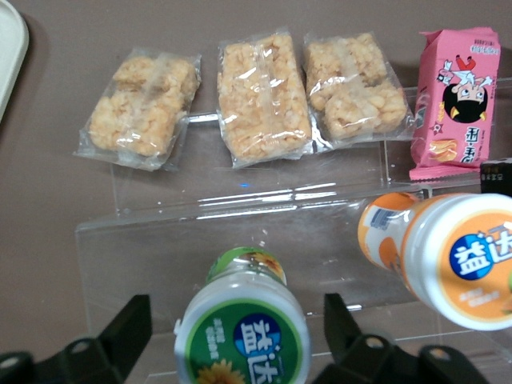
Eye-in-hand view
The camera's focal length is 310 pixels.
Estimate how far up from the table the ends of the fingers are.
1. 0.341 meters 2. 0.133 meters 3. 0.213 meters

2

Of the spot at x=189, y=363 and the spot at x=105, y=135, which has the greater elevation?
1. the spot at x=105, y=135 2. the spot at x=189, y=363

2

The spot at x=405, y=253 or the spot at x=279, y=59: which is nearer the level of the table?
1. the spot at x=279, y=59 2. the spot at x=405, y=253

1

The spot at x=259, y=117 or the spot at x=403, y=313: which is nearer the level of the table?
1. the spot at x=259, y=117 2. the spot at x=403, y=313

2

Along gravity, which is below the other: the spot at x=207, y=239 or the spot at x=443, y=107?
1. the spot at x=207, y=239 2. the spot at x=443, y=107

1

